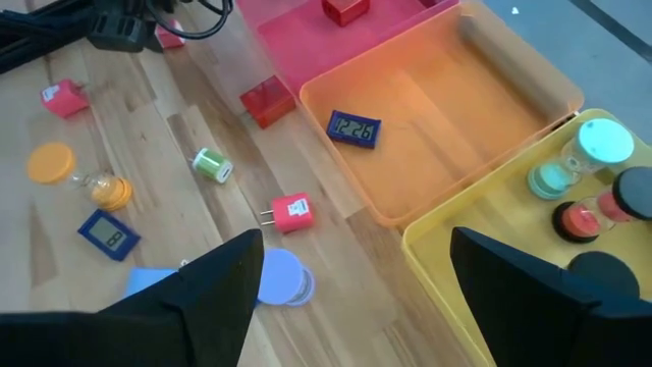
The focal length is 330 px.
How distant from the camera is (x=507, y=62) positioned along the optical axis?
1.342 ft

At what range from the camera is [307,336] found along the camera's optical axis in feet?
1.100

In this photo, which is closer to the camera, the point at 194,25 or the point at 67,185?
the point at 67,185

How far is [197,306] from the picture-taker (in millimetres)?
63

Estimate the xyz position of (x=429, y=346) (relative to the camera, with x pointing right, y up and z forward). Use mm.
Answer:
(97, -161, 325)

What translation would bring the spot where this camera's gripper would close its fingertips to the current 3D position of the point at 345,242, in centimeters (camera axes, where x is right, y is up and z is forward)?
(0.5, -4.7, 26.0)

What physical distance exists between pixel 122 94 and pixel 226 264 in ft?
1.642

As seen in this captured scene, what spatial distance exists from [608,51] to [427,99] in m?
1.571

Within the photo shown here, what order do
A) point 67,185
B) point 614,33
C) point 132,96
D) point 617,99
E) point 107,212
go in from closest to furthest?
1. point 67,185
2. point 107,212
3. point 132,96
4. point 617,99
5. point 614,33

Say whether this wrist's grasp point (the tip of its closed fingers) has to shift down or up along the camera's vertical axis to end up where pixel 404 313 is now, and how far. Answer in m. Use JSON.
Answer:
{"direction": "down", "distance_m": 0.115}

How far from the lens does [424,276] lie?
30.4 cm

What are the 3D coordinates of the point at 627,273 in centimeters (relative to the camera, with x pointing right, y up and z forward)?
(21.6, -6.6, 23.9)

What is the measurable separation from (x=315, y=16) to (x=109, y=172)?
0.362m

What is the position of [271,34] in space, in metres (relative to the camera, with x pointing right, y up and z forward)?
(-0.090, 0.223, 0.490)

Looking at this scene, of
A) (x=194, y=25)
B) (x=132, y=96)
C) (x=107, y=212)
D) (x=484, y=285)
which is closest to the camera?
(x=484, y=285)

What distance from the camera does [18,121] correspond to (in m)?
0.462

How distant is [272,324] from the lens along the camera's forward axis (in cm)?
34.2

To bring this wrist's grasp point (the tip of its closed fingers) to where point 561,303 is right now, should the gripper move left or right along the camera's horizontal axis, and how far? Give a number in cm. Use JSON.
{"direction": "right", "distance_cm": 3.4}

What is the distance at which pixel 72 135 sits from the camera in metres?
0.448

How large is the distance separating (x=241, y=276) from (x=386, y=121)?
363mm

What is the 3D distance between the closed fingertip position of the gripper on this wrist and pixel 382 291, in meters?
0.260

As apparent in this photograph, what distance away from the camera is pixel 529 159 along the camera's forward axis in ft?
1.173

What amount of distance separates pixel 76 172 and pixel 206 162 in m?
0.125

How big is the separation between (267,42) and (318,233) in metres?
0.299

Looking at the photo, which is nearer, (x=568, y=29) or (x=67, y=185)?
(x=67, y=185)

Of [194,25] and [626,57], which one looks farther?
[626,57]

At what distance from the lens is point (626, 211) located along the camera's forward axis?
10.53 inches
